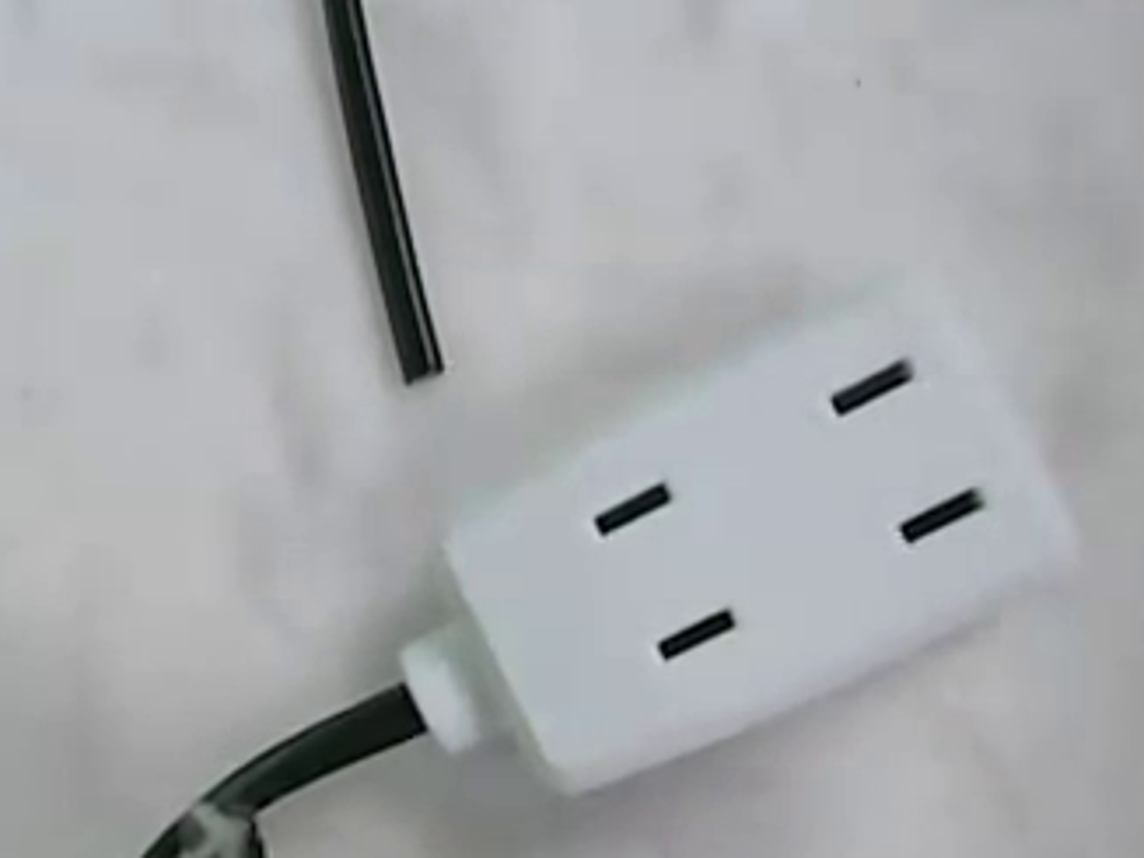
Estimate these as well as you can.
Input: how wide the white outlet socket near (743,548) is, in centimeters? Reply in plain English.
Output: Width-wise, the white outlet socket near (743,548) comes in at 2.8 cm.
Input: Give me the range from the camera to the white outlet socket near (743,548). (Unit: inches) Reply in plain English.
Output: The camera sees the white outlet socket near (743,548) at a depth of 5.0 in.
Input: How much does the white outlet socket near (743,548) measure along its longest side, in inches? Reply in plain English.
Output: The estimated length of the white outlet socket near (743,548) is 2.2 in.
